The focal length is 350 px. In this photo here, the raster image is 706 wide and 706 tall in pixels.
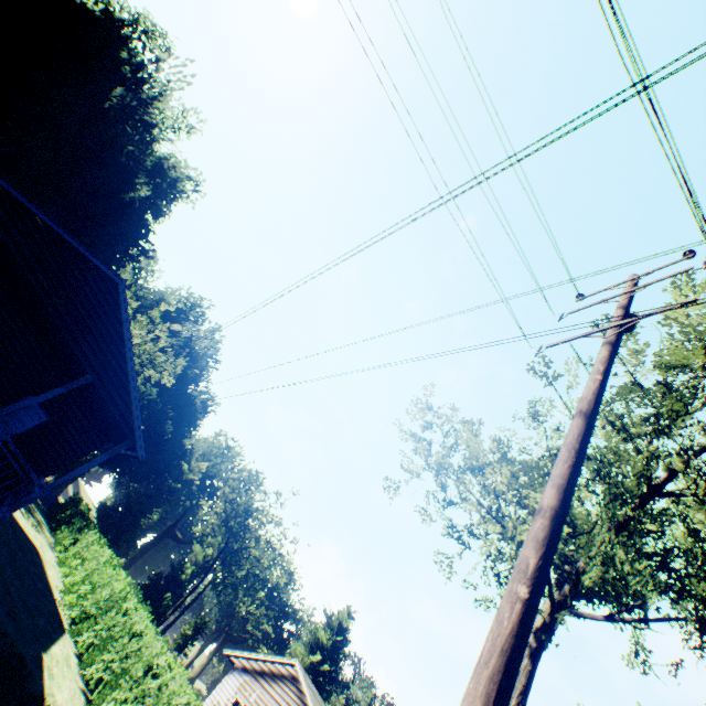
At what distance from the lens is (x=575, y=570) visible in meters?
10.8

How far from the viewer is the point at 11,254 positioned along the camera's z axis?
36.2 feet

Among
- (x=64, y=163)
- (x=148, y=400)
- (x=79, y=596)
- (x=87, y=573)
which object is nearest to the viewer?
(x=79, y=596)

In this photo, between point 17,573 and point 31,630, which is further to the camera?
point 17,573

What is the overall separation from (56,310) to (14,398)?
221 inches

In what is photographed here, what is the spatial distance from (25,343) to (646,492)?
920 inches

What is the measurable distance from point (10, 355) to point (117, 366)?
5.88 meters

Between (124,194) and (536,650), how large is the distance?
5075cm

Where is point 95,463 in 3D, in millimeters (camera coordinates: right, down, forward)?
(-8180, 3521, 11211)

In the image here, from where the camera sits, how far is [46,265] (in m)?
11.3

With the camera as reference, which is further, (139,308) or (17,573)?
(139,308)

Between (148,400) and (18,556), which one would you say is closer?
(18,556)

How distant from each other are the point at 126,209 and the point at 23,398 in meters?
43.7

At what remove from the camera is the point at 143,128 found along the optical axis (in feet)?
160

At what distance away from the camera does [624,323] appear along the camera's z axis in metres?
5.46

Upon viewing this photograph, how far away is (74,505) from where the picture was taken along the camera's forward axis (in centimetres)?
3522

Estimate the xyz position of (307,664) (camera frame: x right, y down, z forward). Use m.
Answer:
(-7.16, 48.72, 55.19)

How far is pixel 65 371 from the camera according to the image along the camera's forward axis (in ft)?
48.7

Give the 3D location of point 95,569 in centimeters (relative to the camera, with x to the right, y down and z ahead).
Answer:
(-1390, 1170, 1905)

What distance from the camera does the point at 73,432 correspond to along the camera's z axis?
14.8m

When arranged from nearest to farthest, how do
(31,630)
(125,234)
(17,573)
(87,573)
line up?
(31,630) → (17,573) → (87,573) → (125,234)

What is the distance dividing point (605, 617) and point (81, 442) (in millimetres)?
20299

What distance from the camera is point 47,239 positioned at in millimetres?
11398
